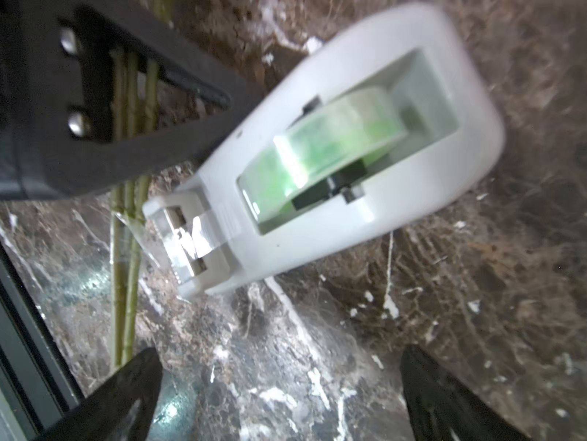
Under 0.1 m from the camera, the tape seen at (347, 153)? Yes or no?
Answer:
yes
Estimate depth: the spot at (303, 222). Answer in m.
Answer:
~0.078 m
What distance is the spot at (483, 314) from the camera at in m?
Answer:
~0.112 m
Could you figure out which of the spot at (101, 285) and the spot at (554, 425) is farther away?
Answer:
the spot at (101, 285)
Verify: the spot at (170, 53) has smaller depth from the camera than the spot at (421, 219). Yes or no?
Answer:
yes
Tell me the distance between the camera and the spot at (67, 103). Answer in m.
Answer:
~0.066 m
